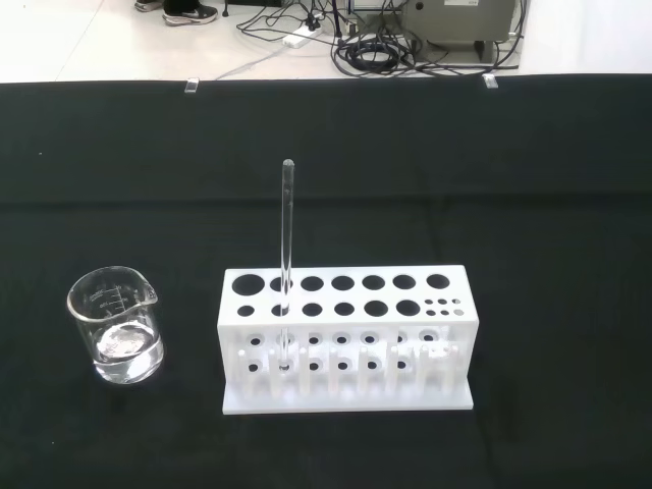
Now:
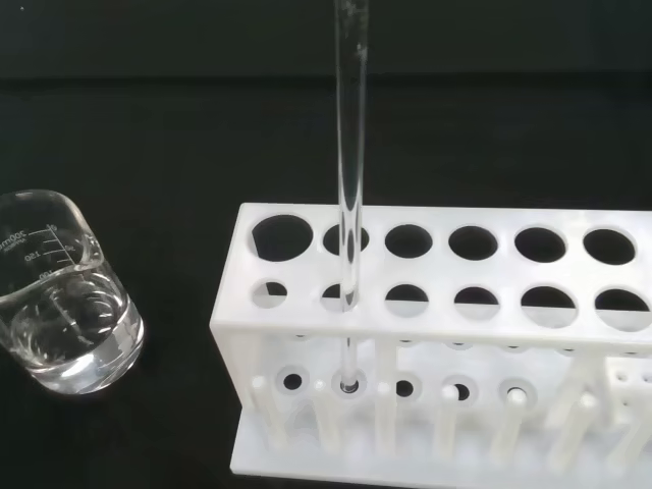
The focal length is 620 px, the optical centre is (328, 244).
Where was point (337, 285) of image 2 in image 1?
[279, 305]
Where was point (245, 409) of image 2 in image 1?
[227, 382]
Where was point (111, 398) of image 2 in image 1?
[147, 384]
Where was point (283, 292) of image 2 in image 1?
[252, 310]
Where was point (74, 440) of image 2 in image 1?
[131, 406]
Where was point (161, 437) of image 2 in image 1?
[181, 400]
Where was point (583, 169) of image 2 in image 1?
[409, 249]
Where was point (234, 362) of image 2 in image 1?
[226, 349]
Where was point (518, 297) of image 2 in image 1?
[363, 306]
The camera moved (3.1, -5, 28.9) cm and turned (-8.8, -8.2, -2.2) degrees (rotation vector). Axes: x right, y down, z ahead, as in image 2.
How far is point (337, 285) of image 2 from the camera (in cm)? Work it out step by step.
In image 1: (279, 305)
Lens distortion: small
With the camera's turn undone = (279, 305) rotated by (8.8, 8.2, 2.2) degrees = (368, 209)
Disparity in y = 209 − 285 = -76 px
Pixels from centre = 209 − 244 = -35 px
Depth = (focal length × move down − pixels from centre × move ahead) / disparity = (620 × (-5) − (-35) × 28.9) / (-76) = (-3100 − (-1011.5)) / (-76) = -2088.5 / (-76) = 27.5 cm
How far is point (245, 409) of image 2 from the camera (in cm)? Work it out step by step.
In image 1: (227, 382)
Lens distortion: small
With the camera's turn undone = (227, 382) rotated by (8.8, 8.2, 2.2) degrees = (315, 281)
Disparity in y = 281 − 409 = -128 px
Pixels from centre = 281 − 244 = 37 px
Depth = (focal length × move down − pixels from centre × move ahead) / disparity = (620 × (-5) − 37 × 28.9) / (-128) = (-3100 − 1069.3) / (-128) = -4169.3 / (-128) = 32.6 cm
